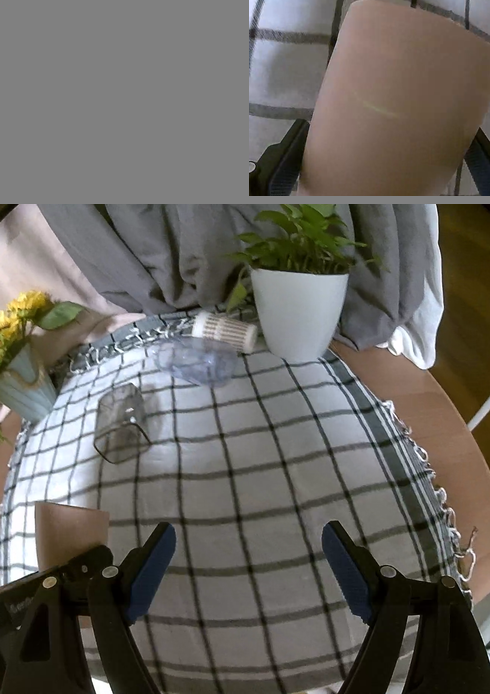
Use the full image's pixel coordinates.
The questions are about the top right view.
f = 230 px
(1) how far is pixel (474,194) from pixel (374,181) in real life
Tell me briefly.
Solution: The direct distance between pixel (374,181) and pixel (474,194) works out to 15.7 cm.
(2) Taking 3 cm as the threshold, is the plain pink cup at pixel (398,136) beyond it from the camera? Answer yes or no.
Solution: Yes
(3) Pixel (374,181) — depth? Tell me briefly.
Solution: Pixel (374,181) appears at a camera distance of 7.9 cm.
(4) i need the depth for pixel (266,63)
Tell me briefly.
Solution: Relative to the camera, pixel (266,63) sits at a depth of 14.6 cm.
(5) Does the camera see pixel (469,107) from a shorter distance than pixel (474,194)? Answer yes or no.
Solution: Yes
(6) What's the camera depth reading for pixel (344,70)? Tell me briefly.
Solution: The camera is separated from pixel (344,70) by 8.1 cm.
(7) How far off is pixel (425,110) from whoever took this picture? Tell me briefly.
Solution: From the lens, pixel (425,110) is about 7.2 cm away.
